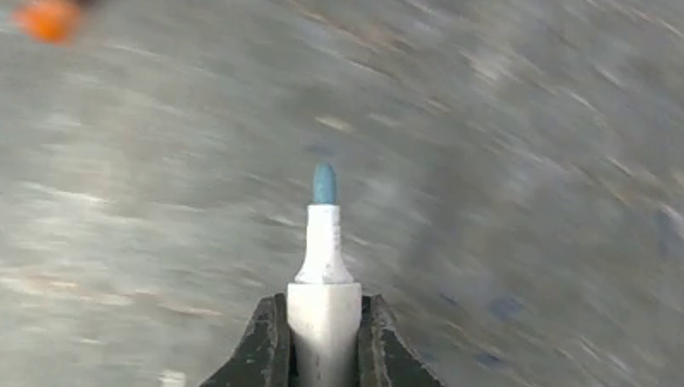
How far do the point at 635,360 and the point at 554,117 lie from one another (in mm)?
62

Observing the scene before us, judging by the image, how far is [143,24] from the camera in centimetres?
18.2

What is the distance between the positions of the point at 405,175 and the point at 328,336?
0.069 m

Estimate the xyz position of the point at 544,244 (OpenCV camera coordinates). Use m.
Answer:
(0.049, 0.012, 0.179)

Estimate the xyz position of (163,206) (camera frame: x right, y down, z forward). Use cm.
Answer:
(-4.4, 0.3, 18.1)

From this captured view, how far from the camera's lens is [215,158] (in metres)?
0.181

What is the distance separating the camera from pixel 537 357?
7.03 inches

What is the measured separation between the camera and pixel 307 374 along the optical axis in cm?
11.7

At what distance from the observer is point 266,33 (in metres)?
0.181

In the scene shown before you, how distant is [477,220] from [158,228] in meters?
0.078

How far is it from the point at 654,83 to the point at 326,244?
0.319 feet

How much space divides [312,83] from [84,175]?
2.38 inches

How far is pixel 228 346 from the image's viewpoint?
7.11 inches

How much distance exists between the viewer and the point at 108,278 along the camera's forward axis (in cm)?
18.2

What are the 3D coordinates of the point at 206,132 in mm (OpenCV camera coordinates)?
(-33, -15, 181)

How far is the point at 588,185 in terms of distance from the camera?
179 millimetres

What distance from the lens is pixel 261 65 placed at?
0.594ft
